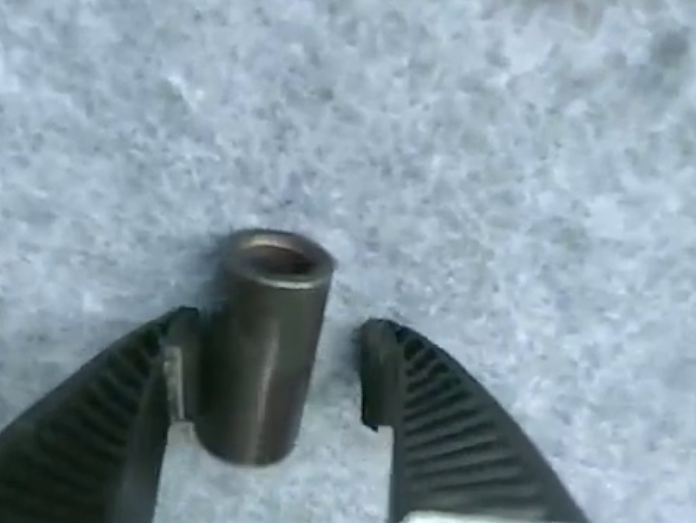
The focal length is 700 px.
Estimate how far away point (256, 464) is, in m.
0.111
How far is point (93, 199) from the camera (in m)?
0.108
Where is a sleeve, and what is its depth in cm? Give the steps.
Pixel: (265, 337)
Endpoints: (229, 461), (280, 232)
Size in the image = sqrt((280 - 229)^2 + (461 - 232)^2) = 235 px
Real size: about 3.7 cm
Depth = focal length * real size / size in the image = 700 * 3.7 / 235 = 11.0 cm
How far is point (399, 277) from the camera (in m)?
0.114
